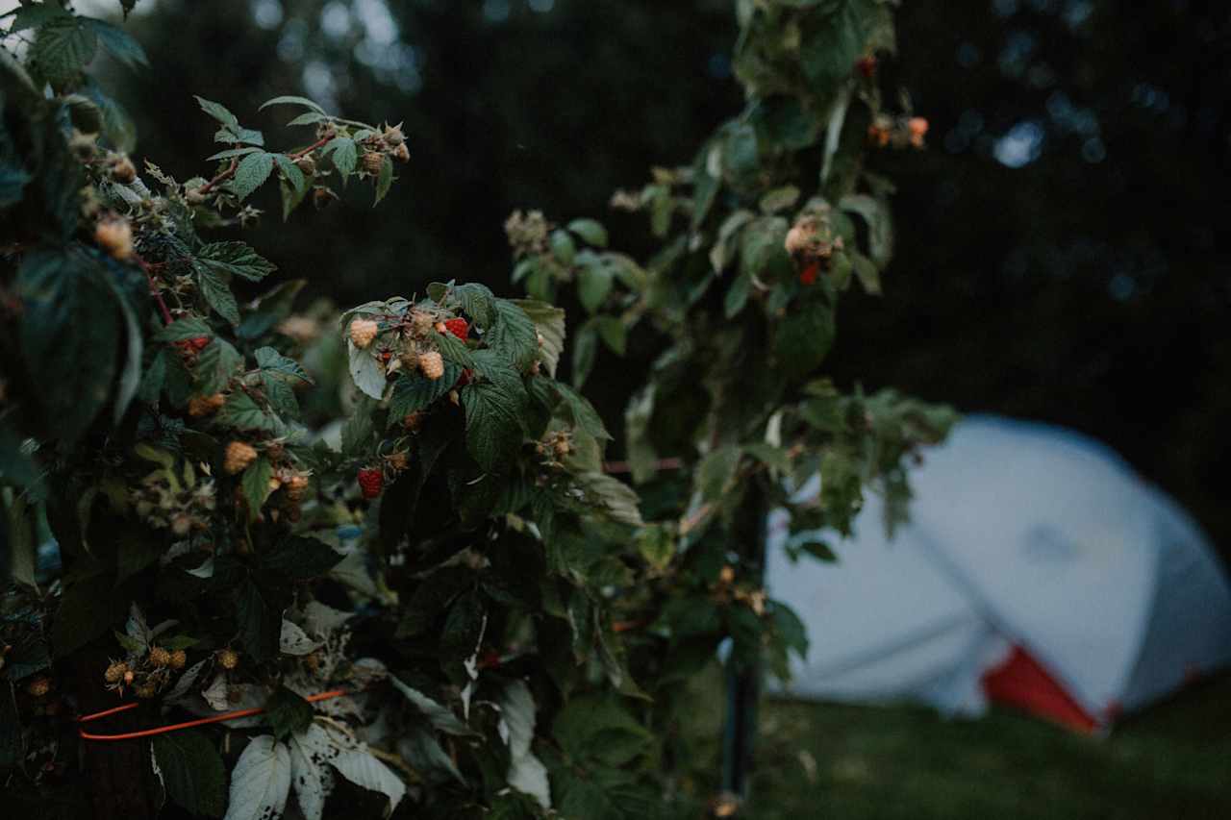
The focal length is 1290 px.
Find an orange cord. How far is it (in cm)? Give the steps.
Position in the image: (184, 724)
Edges: (78, 732), (346, 692)
Size in the image = sqrt((346 - 78)**2 + (732 - 692)**2) = 271 px
Real size ~ 22.4 cm
Distance = focal length * real size / size in the image = 1290 * 22.4 / 271 = 106.6 cm
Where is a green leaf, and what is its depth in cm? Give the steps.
Position in the image: (70, 335)
Edges: (58, 249), (80, 434)
Size in the image = sqrt((80 - 58)**2 + (434 - 249)**2) = 186 px
Real size ~ 11.7 cm
Distance = focal length * real size / size in the image = 1290 * 11.7 / 186 = 81.1 cm
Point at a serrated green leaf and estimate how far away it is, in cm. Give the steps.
Position in the image: (491, 425)
Edges: (483, 382), (500, 470)
Size in the image = sqrt((500 - 483)**2 + (470 - 382)**2) = 90 px
Real size ~ 6.9 cm
Distance = focal length * real size / size in the image = 1290 * 6.9 / 90 = 98.9 cm
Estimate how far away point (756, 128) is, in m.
1.503
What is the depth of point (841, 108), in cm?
144.6
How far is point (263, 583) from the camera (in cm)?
102.1
